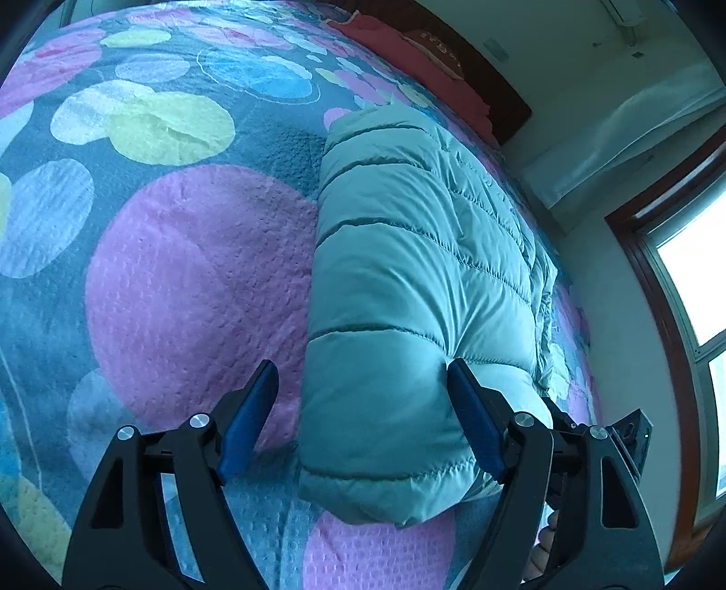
Question: Report the depth value at the teal quilted puffer jacket seen at (408, 281).
A. 11 cm
B. 18 cm
Answer: A. 11 cm

Question: Depth reading at the spot at (198, 86)?
A. 10 cm
B. 16 cm
Answer: B. 16 cm

Question: What distance is the bedspread seen at (181, 272) from the camera at?
A. 12 cm
B. 20 cm
C. 35 cm
Answer: A. 12 cm

